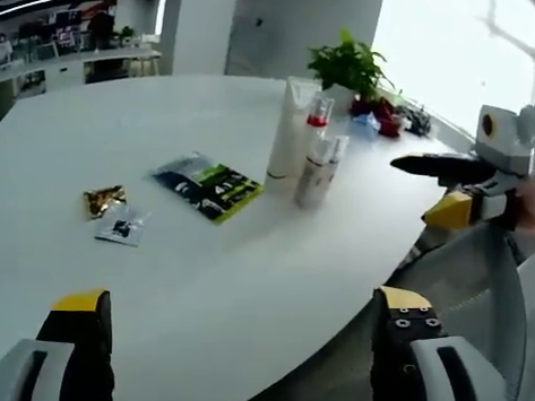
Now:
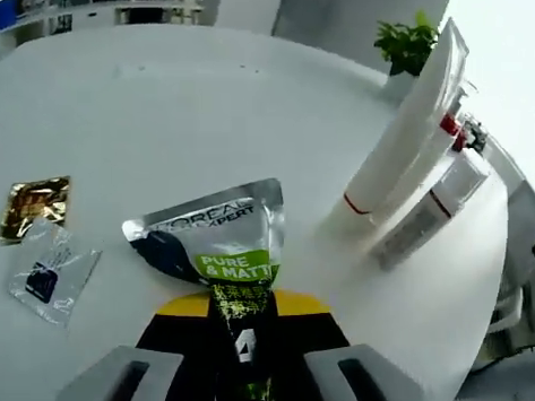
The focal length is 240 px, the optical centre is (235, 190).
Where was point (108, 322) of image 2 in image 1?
[162, 237]
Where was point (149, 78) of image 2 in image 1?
[145, 127]
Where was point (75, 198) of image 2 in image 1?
[129, 193]
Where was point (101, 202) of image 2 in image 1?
[145, 193]
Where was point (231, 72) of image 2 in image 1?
[197, 116]
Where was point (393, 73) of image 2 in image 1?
[325, 88]
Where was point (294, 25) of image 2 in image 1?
[244, 56]
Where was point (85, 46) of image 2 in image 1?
[82, 105]
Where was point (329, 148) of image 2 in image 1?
[266, 154]
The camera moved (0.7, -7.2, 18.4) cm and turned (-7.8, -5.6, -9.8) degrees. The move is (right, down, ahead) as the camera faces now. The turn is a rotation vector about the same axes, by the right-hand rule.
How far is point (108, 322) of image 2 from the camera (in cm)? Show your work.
Match in image 1: (162, 237)
Lens distortion: too large to triangulate
Depth by eye ≈ 10.9 cm
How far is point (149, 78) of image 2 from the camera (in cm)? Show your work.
Match in image 1: (145, 127)
Lens distortion: too large to triangulate
Depth by eye ≈ 32.9 cm
